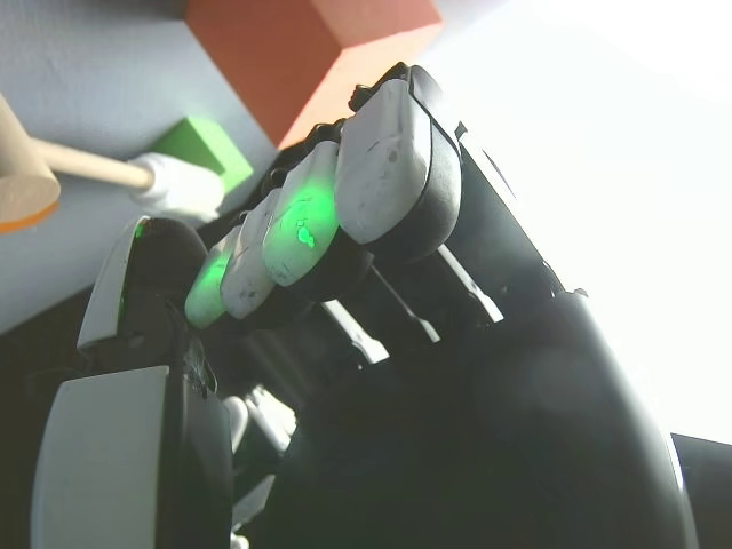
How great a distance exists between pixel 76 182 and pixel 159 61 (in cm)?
14.7

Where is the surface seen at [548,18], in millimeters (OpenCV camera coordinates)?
(223, -389, 530)

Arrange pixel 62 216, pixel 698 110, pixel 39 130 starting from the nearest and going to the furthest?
1. pixel 39 130
2. pixel 62 216
3. pixel 698 110

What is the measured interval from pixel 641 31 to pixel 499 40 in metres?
0.19

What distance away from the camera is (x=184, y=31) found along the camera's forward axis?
0.828 feet

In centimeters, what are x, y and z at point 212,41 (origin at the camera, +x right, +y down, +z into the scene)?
(-12.2, -17.1, 25.4)

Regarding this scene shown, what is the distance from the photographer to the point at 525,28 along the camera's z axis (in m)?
0.54

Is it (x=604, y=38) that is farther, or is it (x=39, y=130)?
(x=604, y=38)

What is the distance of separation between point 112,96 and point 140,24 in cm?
6.4

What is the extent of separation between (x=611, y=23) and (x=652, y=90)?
10.8 cm

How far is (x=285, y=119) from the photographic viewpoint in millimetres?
252

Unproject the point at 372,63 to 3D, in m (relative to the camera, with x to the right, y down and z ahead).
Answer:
(-0.011, -0.135, 0.221)

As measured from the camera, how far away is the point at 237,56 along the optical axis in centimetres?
24.6

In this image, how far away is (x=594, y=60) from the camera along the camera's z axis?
0.52 metres

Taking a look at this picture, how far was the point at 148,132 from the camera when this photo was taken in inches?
13.09

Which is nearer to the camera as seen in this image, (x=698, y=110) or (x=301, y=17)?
(x=301, y=17)

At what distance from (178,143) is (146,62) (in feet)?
0.45

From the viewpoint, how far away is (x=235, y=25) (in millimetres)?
231

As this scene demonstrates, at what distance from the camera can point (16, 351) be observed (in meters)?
0.58

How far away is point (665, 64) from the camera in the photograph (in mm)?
494

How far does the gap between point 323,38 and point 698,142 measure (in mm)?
559

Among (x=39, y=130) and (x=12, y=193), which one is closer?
(x=12, y=193)

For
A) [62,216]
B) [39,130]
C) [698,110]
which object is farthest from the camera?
[698,110]
